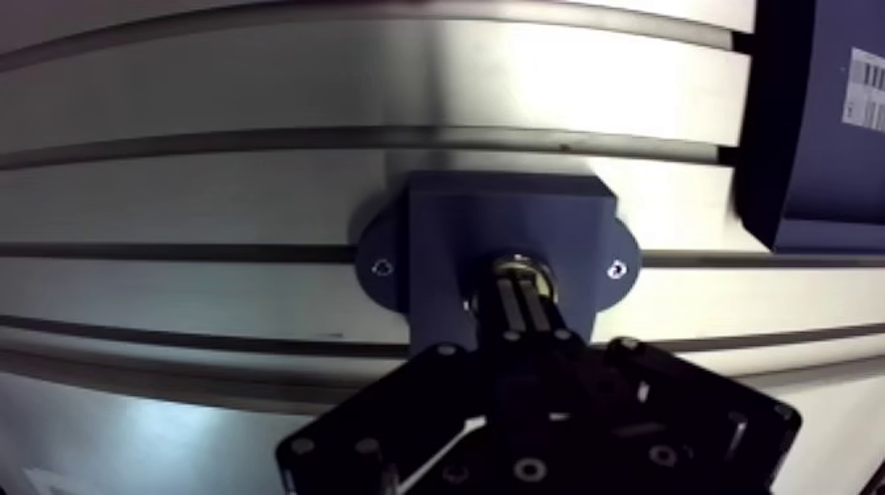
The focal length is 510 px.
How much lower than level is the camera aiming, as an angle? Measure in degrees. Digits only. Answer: 64
